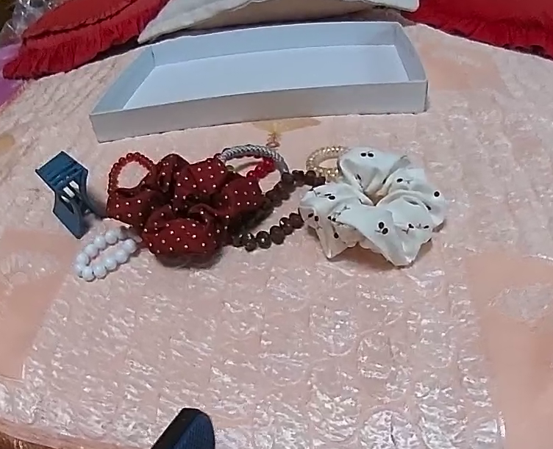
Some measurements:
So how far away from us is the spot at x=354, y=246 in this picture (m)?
0.283 m.
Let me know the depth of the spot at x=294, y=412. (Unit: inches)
8.1 in.
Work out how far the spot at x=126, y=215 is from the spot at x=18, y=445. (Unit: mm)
161 mm.
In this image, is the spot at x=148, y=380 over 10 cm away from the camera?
Yes.
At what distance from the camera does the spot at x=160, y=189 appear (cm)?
30.5 cm.
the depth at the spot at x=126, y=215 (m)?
0.289 m.
